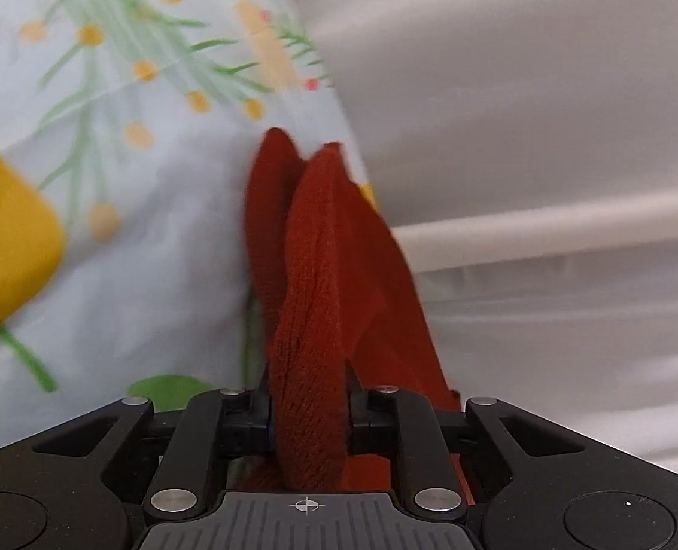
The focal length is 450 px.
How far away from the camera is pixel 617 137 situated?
1.013 feet

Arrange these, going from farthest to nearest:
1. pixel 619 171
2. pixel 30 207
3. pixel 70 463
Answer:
pixel 619 171 > pixel 30 207 > pixel 70 463

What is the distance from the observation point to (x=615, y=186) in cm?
33.1

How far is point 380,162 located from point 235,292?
231 millimetres

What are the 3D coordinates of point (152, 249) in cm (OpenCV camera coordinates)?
(-7.3, -1.0, 16.2)

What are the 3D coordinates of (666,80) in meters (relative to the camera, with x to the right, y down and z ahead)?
(0.268, -0.152, 0.260)

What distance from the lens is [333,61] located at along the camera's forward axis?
332 mm

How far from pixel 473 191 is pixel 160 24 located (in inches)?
11.63

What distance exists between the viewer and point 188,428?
8.1cm

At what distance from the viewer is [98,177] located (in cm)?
14.2

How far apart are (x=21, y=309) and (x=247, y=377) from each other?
0.111m

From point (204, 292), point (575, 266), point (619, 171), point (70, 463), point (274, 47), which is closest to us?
point (70, 463)

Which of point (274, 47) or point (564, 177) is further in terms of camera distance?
point (564, 177)

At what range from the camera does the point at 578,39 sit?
0.269 meters

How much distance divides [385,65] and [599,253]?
10.90 inches

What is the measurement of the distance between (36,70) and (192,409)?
0.130 meters

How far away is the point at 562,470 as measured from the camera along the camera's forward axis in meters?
0.065

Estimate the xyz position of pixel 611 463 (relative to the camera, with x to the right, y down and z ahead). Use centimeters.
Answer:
(5.0, 3.4, 6.5)

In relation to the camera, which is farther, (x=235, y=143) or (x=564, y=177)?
(x=564, y=177)

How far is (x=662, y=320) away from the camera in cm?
40.9

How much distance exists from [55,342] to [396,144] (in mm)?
321

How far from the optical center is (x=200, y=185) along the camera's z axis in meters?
0.193

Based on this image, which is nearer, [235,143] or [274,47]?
[235,143]
